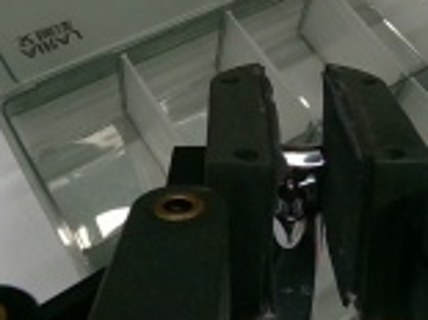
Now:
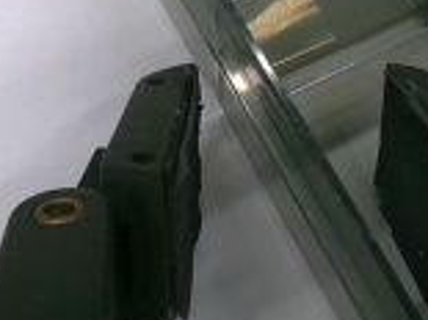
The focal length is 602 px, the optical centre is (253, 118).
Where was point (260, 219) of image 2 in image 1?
out of view
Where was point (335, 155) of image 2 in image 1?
hidden
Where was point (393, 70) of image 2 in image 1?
on the gripper
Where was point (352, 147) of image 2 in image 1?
hidden
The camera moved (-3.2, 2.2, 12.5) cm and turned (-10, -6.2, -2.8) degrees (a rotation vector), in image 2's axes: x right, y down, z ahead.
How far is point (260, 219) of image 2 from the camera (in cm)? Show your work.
In image 1: out of view, so can't triangulate
Depth ≈ 10.7 cm
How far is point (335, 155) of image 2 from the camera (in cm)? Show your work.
In image 1: hidden, so can't triangulate
Depth ≈ 11.2 cm
